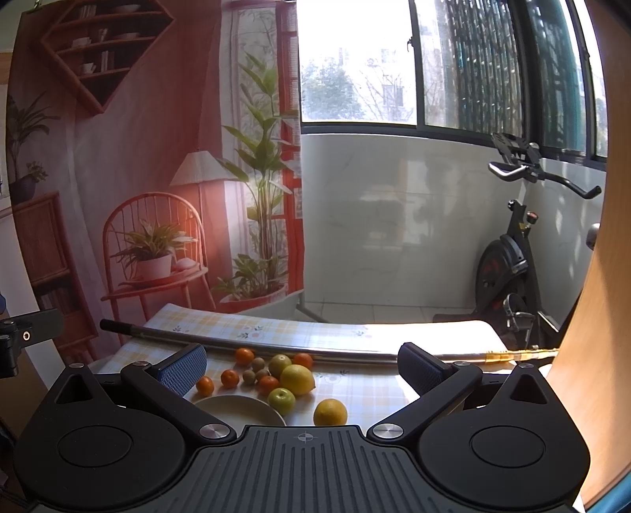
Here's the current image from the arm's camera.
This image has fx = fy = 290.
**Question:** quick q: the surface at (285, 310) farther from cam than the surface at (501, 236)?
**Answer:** Yes.

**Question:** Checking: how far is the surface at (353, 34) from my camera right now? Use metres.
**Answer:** 1.22 metres.

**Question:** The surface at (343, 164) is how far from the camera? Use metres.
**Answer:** 1.44 metres.

